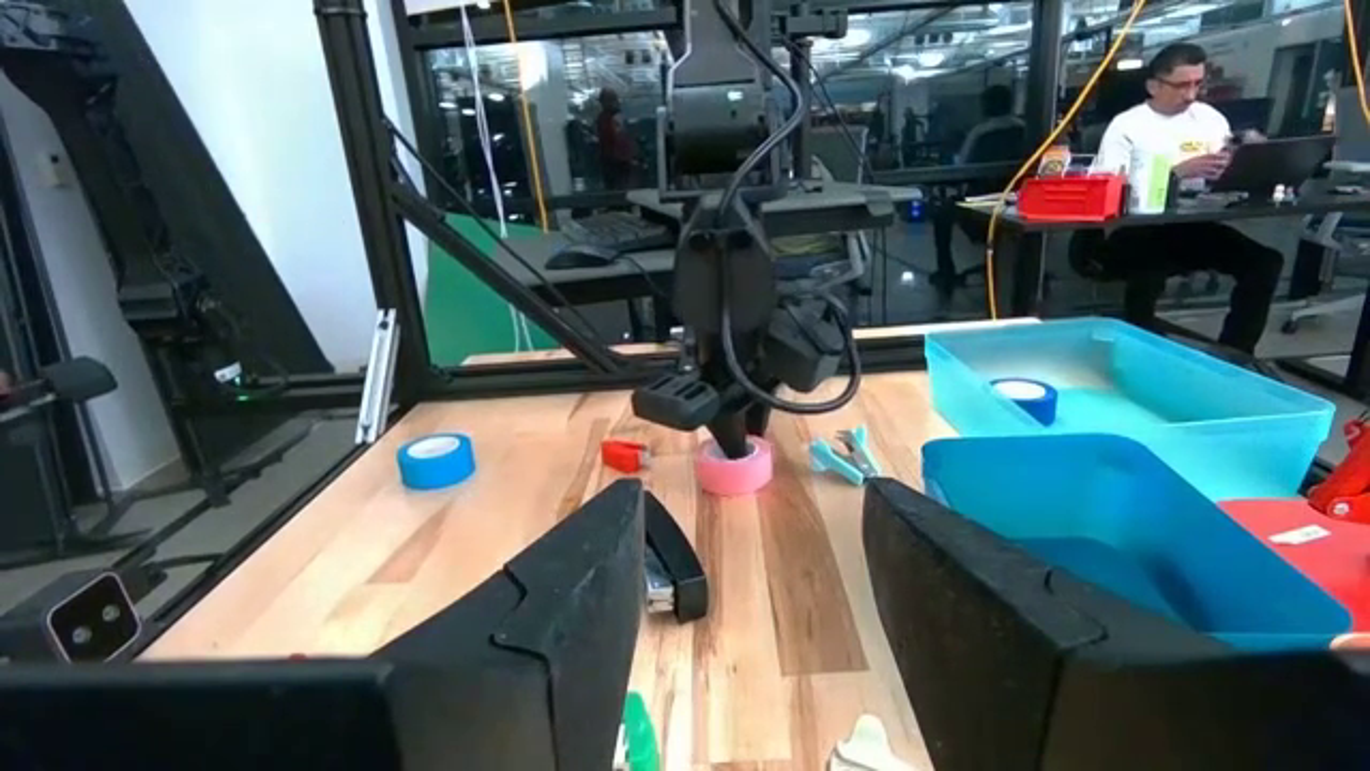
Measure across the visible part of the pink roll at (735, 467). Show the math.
Actual size ≈ 5.7 cm
Edges: (696, 471), (770, 464)
Size in the image = √((770 - 696)² + (471 - 464)²) = 74 px
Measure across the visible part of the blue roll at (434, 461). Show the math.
Actual size ≈ 5.9 cm
Edges: (398, 467), (473, 456)
Size in the image = √((473 - 398)² + (467 - 456)²) = 76 px
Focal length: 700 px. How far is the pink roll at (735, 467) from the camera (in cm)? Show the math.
Depth = focal length · actual size / size in the image = 700 · 5.7 / 74 = 53.9 cm
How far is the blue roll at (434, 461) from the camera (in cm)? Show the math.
Depth = focal length · actual size / size in the image = 700 · 5.9 / 76 = 54.3 cm
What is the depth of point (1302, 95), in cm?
294.4
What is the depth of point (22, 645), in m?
0.336
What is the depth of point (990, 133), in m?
3.465
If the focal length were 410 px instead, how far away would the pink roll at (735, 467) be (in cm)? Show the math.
Depth = focal length · actual size / size in the image = 410 · 5.7 / 74 = 31.6 cm
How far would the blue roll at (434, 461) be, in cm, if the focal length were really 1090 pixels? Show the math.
Depth = focal length · actual size / size in the image = 1090 · 5.9 / 76 = 84.6 cm
